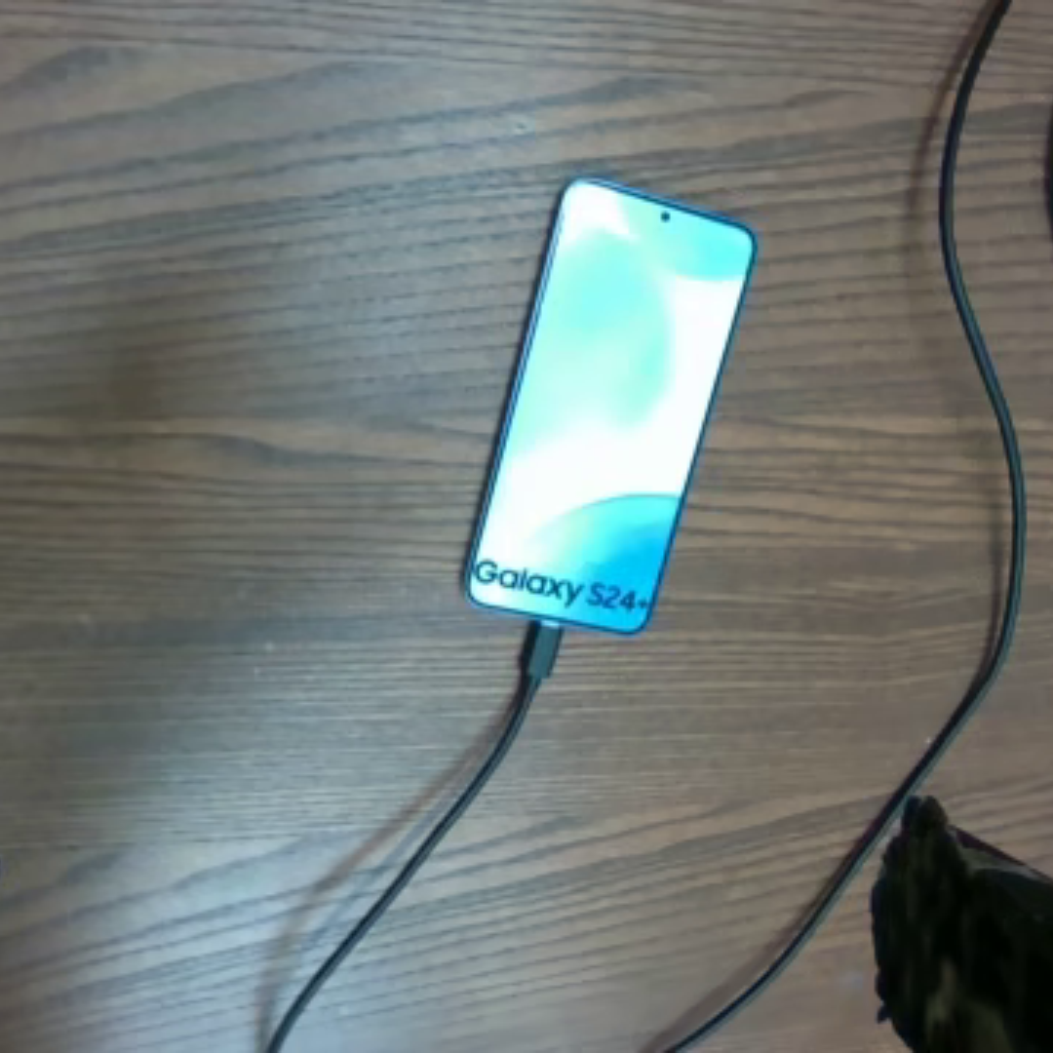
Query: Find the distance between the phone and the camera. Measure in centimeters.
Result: about 34.0 cm
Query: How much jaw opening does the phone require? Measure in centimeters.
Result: about 7.4 cm
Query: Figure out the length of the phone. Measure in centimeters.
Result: about 15.8 cm
